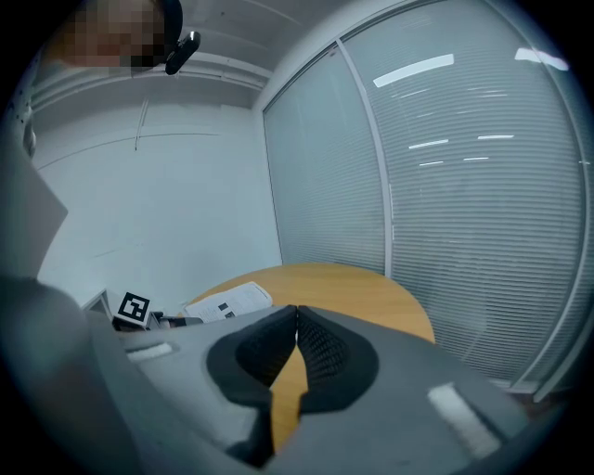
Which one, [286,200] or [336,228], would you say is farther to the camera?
[286,200]

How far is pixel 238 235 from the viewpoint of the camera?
146.9 centimetres

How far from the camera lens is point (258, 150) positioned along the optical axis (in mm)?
1505

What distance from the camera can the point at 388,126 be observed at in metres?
0.537

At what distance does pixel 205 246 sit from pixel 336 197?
130.1cm

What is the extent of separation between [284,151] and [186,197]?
1067mm

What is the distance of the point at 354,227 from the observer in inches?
32.96

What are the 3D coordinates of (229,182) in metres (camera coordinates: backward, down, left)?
(-1.412, -0.617, 0.762)

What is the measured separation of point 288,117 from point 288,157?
0.400m

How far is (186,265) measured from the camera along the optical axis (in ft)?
3.771

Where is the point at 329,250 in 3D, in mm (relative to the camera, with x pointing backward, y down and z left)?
(-1015, 92, -235)

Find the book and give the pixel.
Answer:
(229, 301)

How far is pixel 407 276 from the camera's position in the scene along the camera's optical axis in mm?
622

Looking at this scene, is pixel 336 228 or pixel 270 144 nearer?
pixel 336 228

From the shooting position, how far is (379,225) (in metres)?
0.713

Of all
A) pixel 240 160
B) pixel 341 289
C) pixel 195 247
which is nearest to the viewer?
pixel 341 289

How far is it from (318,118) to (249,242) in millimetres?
1367

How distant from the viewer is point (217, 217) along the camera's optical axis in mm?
1342
